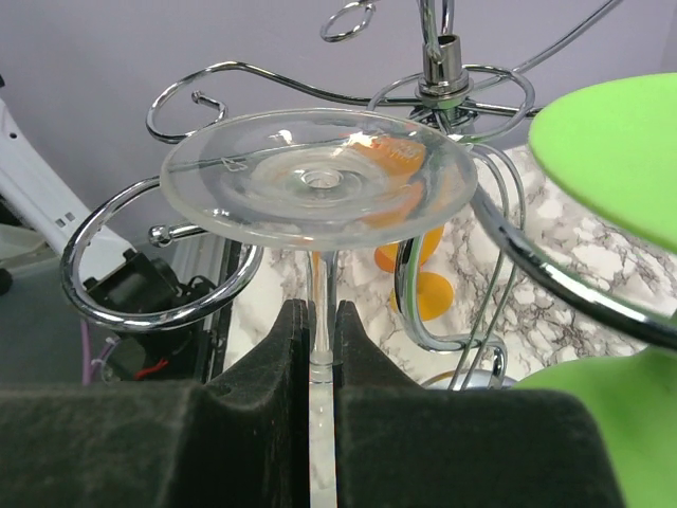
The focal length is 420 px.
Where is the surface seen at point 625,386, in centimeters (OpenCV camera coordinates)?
(6.7, 3.0, 9.6)

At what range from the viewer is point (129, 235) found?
2.523ft

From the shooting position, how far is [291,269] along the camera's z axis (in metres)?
0.593

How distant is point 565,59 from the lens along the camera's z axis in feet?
2.068

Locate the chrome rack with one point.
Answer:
[442,66]

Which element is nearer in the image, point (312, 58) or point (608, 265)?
point (608, 265)

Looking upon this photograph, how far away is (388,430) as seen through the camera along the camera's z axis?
0.031 metres

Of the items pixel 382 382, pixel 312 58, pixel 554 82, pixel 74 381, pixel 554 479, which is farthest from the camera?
pixel 554 82

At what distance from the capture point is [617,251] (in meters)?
0.467

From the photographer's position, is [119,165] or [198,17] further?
[119,165]

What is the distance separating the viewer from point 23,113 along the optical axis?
0.599 metres

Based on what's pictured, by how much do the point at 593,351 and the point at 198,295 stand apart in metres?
0.476

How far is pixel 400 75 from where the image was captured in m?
0.621

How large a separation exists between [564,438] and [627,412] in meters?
0.083

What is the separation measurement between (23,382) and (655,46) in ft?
3.420

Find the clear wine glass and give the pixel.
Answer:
(317, 180)

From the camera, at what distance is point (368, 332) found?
1.567 ft

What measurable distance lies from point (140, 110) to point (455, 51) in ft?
1.995

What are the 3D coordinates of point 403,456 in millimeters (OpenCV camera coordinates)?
(5, 15, 30)
